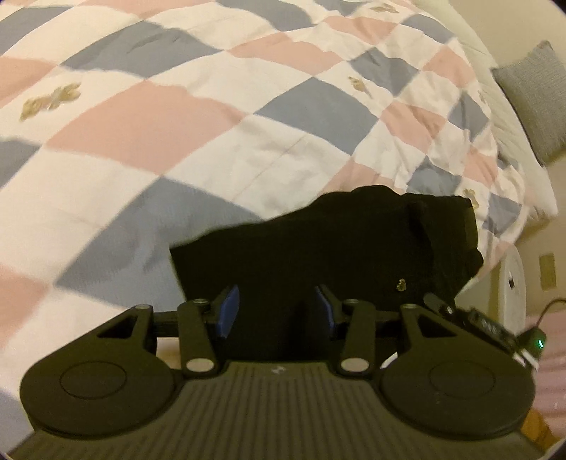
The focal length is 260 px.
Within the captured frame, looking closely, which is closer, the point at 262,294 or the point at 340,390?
the point at 340,390

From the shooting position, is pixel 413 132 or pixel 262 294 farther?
pixel 413 132

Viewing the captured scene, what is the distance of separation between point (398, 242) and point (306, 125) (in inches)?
7.23

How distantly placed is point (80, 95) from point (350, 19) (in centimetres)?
59.3

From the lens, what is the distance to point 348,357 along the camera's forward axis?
0.208 feet

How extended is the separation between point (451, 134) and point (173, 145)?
21.83 inches

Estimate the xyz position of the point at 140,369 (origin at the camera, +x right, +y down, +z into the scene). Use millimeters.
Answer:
(-37, 37, 55)

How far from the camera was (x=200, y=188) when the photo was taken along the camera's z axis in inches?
8.78

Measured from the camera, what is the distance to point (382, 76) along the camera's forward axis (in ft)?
1.487

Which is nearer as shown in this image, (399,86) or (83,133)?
(83,133)

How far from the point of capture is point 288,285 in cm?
22.8

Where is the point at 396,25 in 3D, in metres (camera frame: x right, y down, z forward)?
(0.277, -0.491, 0.455)

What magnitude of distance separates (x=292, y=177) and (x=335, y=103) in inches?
6.22

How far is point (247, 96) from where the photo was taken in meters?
0.280

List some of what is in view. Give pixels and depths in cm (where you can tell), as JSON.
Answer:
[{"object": "black garment", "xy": [339, 247], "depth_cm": 26.4}, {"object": "grey pillow", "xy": [534, 102]}, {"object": "checked quilt", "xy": [198, 116], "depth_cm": 24.3}]

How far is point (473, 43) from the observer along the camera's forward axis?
0.649 meters

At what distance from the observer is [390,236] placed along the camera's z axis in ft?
0.978

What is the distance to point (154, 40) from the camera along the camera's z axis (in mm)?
237
